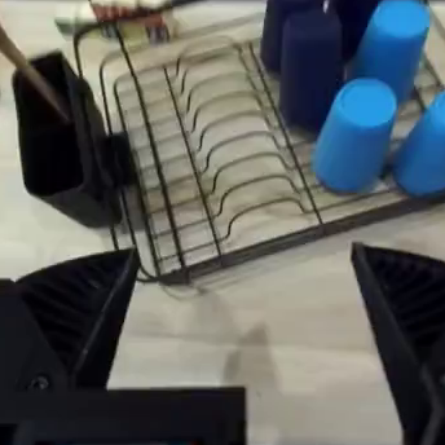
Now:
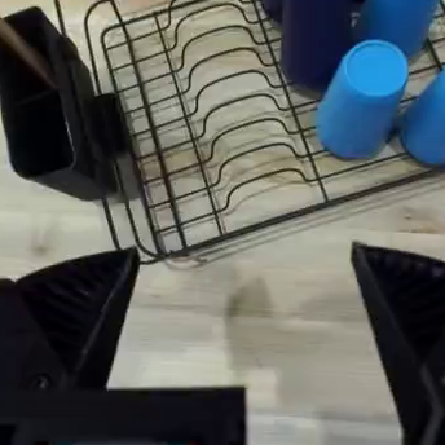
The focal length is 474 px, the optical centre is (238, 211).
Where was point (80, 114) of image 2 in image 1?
[92, 142]
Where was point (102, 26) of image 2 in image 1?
[116, 76]
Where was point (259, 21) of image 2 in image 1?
[259, 72]
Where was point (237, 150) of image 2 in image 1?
[238, 182]
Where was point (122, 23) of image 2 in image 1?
[133, 73]
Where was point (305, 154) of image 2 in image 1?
[303, 188]
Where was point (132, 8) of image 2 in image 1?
[143, 61]
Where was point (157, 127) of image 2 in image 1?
[162, 164]
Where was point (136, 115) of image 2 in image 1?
[143, 153]
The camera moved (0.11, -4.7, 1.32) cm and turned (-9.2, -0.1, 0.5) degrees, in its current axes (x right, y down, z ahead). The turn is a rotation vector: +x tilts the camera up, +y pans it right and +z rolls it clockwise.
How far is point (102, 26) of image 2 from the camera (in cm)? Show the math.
Match in image 1: (116, 76)
Lens distortion: small
Corrected for the turn = (116, 76) rotated by (9.2, 0.1, -0.5) degrees = (108, -10)
Shift in y = -10 - 26 = -36 px
Pixels from centre = -10 - 211 = -221 px
Depth = (focal length · move down - pixels from centre · move ahead) / shift = (474 · (-4.7) - (-221) · 1.32) / (-36) = (-2227.8 - (-291.72)) / (-36) = -1936.08 / (-36) = 53.8 cm
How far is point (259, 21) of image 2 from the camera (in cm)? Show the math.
Match in image 1: (259, 72)
Lens distortion: small
Corrected for the turn = (259, 72) rotated by (9.2, 0.1, -0.5) degrees = (260, -16)
Shift in y = -16 - 21 = -37 px
Pixels from centre = -16 - 211 = -227 px
Depth = (focal length · move down - pixels from centre · move ahead) / shift = (474 · (-4.7) - (-227) · 1.32) / (-37) = (-2227.8 - (-299.64)) / (-37) = -1928.16 / (-37) = 52.1 cm
